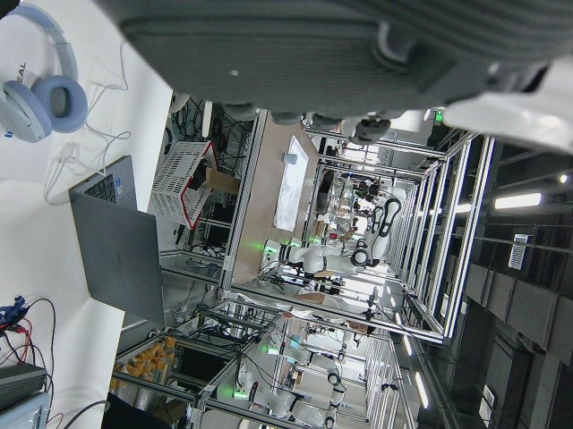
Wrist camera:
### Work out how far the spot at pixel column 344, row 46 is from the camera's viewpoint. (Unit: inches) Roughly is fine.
3

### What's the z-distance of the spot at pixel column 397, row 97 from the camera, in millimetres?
98

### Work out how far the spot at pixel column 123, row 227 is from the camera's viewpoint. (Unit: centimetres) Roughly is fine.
88

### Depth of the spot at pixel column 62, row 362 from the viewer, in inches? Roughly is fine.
38

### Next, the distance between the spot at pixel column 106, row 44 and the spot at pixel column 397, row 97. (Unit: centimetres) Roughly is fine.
95

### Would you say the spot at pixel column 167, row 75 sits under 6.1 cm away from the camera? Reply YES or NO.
NO

